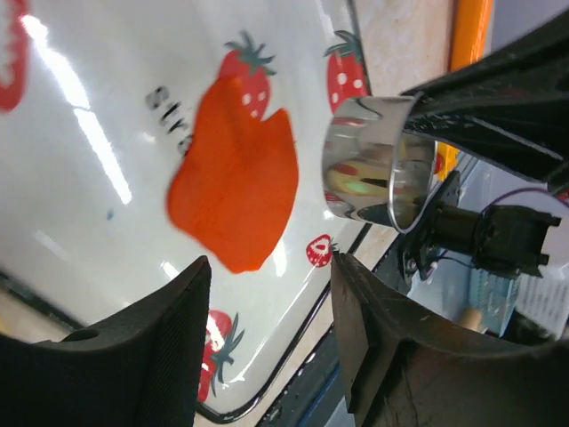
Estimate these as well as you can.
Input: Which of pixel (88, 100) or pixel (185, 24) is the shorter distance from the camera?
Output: It's pixel (88, 100).
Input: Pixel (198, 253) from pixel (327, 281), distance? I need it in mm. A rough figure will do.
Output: Estimated: 170 millimetres.
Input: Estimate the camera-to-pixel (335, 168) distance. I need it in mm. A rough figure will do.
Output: Estimated at 183 millimetres.
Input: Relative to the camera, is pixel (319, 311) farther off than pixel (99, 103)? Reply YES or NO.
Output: YES.
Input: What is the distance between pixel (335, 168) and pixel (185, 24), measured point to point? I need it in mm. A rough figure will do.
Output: About 102 millimetres apart.
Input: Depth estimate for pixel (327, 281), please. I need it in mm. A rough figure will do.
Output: I'd estimate 366 millimetres.
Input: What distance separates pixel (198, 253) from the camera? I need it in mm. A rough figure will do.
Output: 229 millimetres, roughly.
